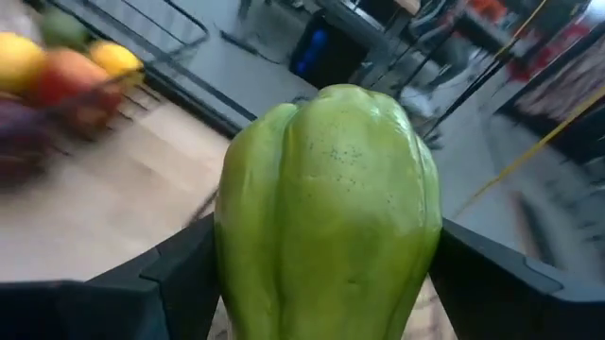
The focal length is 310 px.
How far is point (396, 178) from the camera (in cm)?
8.2
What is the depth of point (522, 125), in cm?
485.4
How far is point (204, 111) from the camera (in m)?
0.436
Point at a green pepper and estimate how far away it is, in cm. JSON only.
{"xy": [325, 208], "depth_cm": 7.6}
